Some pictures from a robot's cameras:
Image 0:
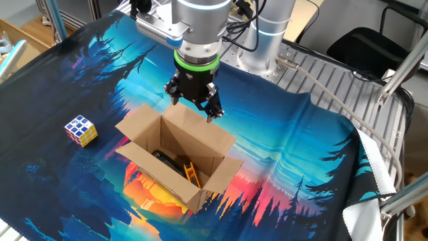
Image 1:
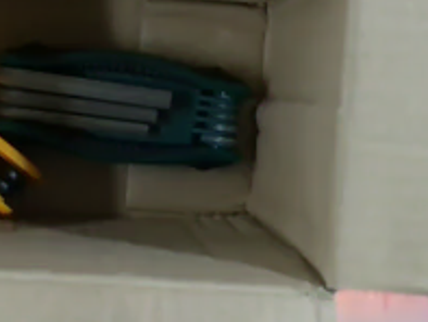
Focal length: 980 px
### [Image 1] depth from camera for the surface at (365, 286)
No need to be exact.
310 millimeters

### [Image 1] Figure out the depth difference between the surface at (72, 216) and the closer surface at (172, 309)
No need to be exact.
129 millimeters

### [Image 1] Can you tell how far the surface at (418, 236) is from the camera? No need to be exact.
309 millimeters

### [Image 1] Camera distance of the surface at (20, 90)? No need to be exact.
415 millimeters

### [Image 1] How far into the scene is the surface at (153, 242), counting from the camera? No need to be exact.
376 millimeters

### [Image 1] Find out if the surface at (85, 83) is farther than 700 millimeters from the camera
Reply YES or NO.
NO

